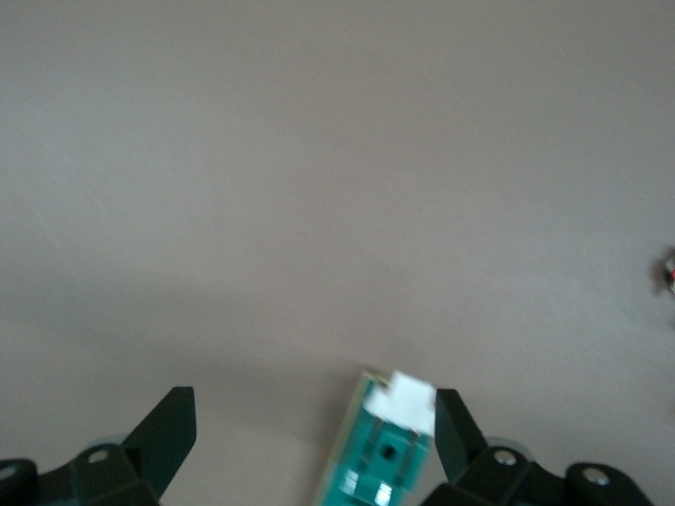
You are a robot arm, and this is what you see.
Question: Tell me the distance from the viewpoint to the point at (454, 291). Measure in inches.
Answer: about 11.1 in

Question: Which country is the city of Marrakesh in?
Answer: Morocco

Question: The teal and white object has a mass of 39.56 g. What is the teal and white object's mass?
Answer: The teal and white object has a mass of 39.56 g.

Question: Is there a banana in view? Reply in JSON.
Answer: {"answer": "no"}

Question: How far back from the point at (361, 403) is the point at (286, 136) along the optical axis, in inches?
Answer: about 1.7 in

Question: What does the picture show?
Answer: Two black gripper fingers reach over a plain greyish surface, with a teal and white object beside the right finger and a small, partly visible item at the right edge.

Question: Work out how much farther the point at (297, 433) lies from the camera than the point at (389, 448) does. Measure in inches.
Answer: about 1.7 in

